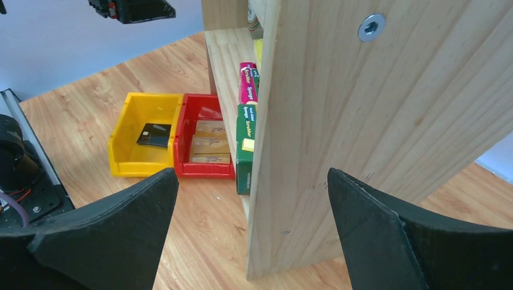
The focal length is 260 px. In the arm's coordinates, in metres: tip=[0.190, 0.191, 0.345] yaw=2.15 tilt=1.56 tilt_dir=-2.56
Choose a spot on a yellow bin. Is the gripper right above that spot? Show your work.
Yellow bin: pixel (144, 163)
Going straight down, the gripper lands at: (238, 287)
Offset right in the picture ≈ -0.185 m
Offset up in the picture ≈ 0.198 m
Picture right, in the arm's axes = (cos(yaw), sin(yaw)) = (cos(2.15), sin(2.15)) = (-0.547, 0.837)
Picture up, in the arm's axes = (-sin(yaw), cos(yaw)) = (-0.837, -0.547)
Move = offset right × picture right + offset up × picture up = -0.185 × (-0.547, 0.837) + 0.198 × (-0.837, -0.547) = (-0.065, -0.263) m
Target = tip + move = (0.190, 0.191) + (-0.065, -0.263) = (0.125, -0.072) m
Length of the move = √((-0.065)² + (-0.263)²) = 0.271 m
Lined up (within 0.02 m)? 0.271 ≥ 0.02, so no
